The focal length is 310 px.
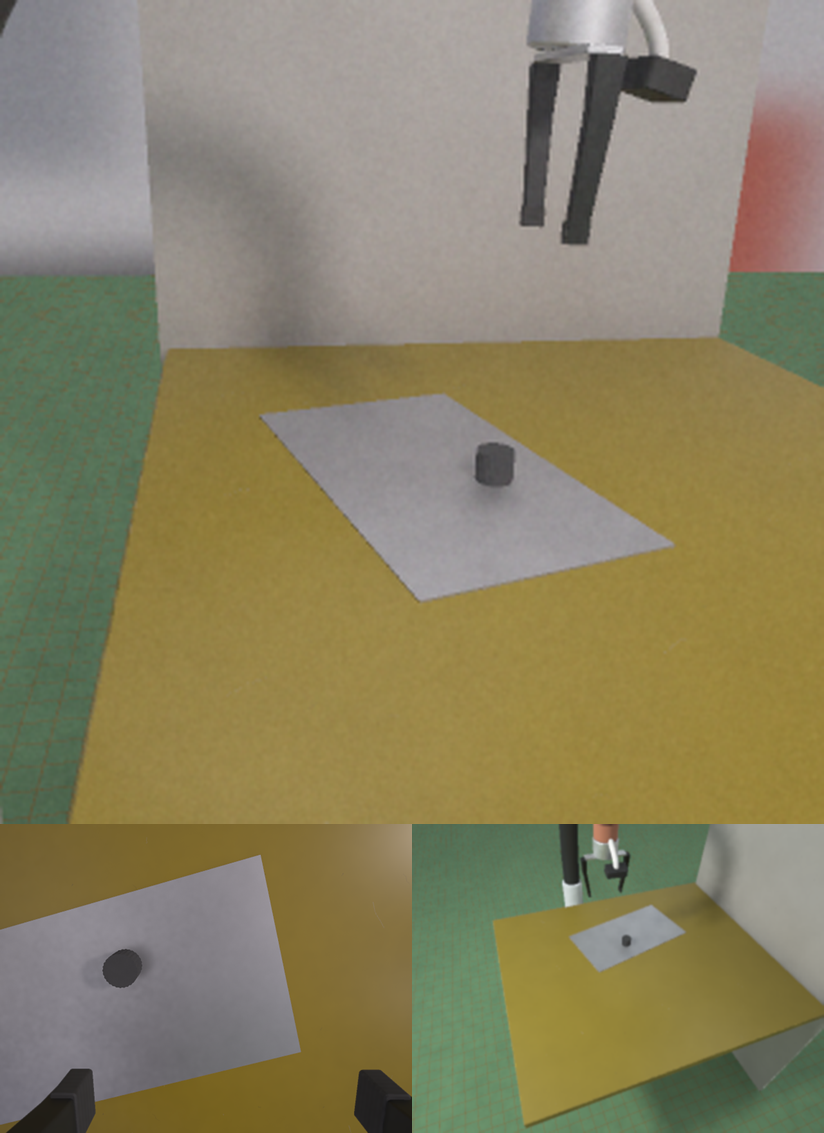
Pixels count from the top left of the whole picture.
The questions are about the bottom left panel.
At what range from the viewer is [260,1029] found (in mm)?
364

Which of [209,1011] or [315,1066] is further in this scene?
[315,1066]

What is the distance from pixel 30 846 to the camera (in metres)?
0.306

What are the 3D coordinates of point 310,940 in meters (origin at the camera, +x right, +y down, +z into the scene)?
(0.113, -0.041, 0.341)

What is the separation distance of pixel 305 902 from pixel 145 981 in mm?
190

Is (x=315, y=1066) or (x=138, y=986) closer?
(x=138, y=986)

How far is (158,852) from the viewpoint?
312mm

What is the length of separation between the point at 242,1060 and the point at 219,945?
14.1 centimetres

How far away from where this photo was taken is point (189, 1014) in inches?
14.03

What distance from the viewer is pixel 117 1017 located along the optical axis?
0.354 m

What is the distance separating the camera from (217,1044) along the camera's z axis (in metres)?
0.367

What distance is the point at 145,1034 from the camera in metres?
0.361

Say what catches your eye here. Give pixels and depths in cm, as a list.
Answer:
- cap (122, 968): 31.0 cm

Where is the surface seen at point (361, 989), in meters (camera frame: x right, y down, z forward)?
(0.175, 0.013, 0.358)

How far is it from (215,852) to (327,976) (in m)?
0.180

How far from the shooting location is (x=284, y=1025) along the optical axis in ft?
1.193

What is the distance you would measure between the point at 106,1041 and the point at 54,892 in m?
0.173
